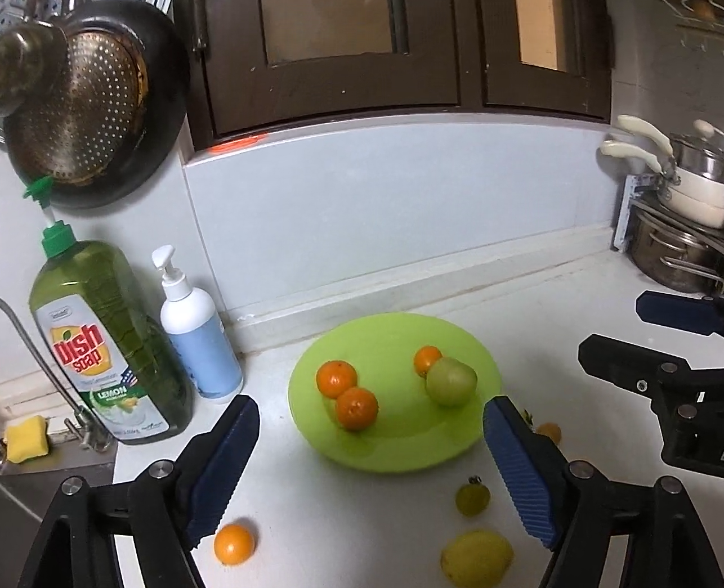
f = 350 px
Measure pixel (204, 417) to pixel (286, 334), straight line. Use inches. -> 6.0 inches
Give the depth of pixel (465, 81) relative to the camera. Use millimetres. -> 422 millimetres
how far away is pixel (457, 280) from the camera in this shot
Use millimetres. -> 491 millimetres
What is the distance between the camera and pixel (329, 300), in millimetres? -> 446 millimetres
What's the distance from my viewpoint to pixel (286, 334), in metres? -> 0.441 metres
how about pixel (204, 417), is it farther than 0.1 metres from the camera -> yes
